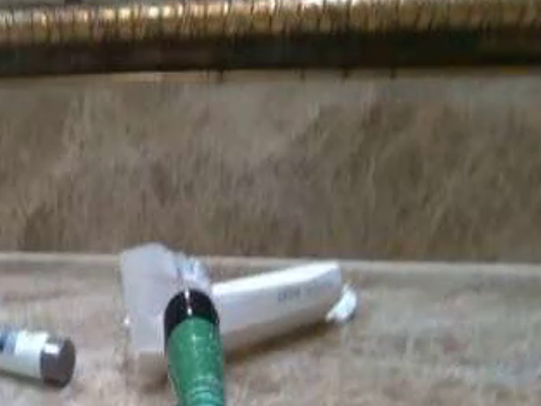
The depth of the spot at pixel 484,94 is 50.8 centimeters.
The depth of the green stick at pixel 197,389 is 20.5 centimeters.
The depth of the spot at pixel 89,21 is 48.3 centimeters.
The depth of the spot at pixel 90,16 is 48.3 centimeters.
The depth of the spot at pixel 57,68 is 50.0 centimeters.
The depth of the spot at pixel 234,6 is 48.4 centimeters.
